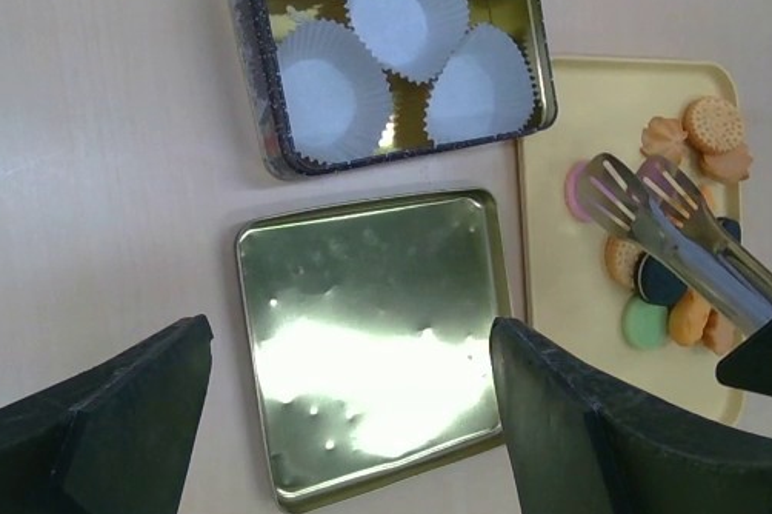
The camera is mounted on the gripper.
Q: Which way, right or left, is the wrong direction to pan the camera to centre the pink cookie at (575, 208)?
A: left
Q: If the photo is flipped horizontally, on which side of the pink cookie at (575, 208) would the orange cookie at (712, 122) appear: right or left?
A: left
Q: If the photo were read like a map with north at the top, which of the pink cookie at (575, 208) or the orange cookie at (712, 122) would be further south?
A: the pink cookie
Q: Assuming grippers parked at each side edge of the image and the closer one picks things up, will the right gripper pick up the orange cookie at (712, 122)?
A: yes
